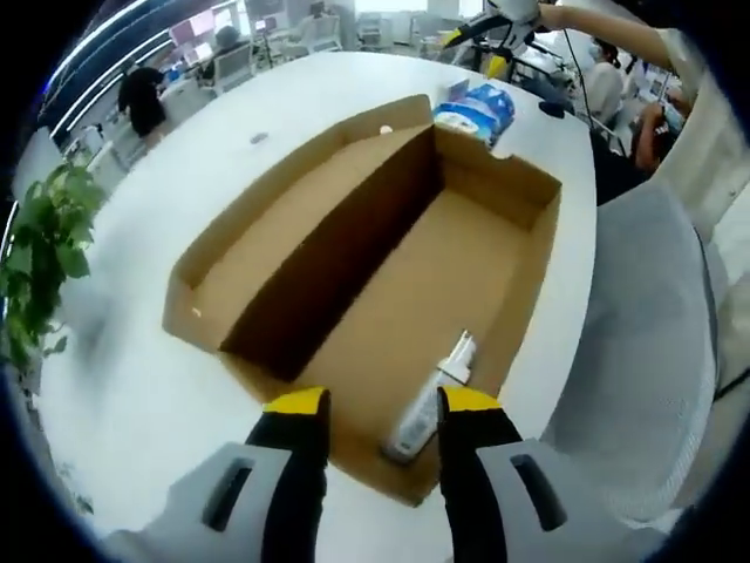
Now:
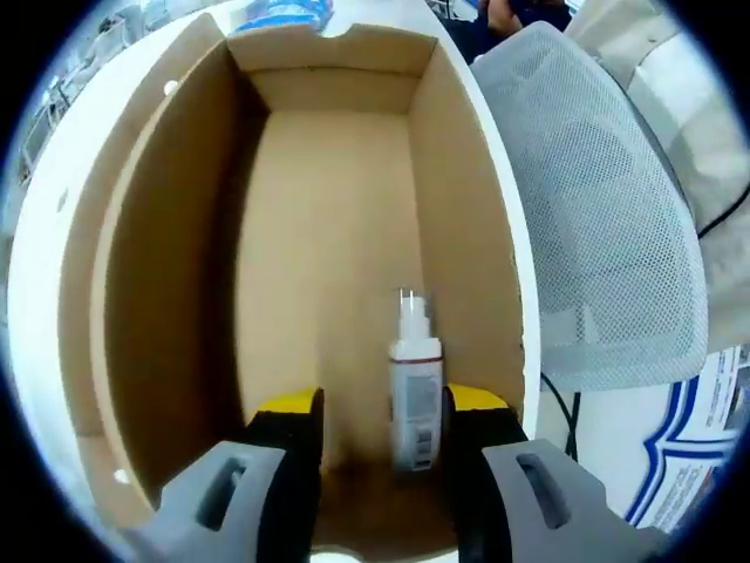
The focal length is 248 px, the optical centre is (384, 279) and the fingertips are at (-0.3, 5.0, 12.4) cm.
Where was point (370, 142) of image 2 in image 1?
[496, 240]
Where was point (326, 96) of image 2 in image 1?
[482, 195]
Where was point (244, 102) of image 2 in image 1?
[429, 171]
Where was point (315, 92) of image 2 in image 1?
[477, 189]
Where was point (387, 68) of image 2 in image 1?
[524, 194]
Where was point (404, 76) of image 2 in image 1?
[534, 203]
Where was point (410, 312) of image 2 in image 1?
[464, 347]
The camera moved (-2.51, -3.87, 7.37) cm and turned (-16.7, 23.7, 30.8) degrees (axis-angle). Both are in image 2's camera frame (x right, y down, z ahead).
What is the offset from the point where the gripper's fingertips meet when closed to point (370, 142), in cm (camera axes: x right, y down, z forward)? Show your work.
Same point in image 1: (496, 240)
Lens distortion: too large to triangulate
Estimated depth ≈ 17.9 cm
Right of the camera ≈ -1.1 cm
Down from the camera ≈ -11.0 cm
From the fingertips = (right, down, depth) - fingertips = (-1.1, -11.0, 17.9) - (-0.3, 5.0, 12.4) = (-0.8, -16.0, 5.5) cm
Between the fingers? no
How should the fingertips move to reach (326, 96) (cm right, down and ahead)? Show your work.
Same point in image 1: (482, 195)
Lens distortion: too large to triangulate
Estimated depth ≈ 16.2 cm
Right of the camera ≈ -4.8 cm
Down from the camera ≈ -15.2 cm
From the fingertips = (right, down, depth) - fingertips = (-4.8, -15.2, 16.2) - (-0.3, 5.0, 12.4) = (-4.5, -20.2, 3.8) cm
Between the fingers? no
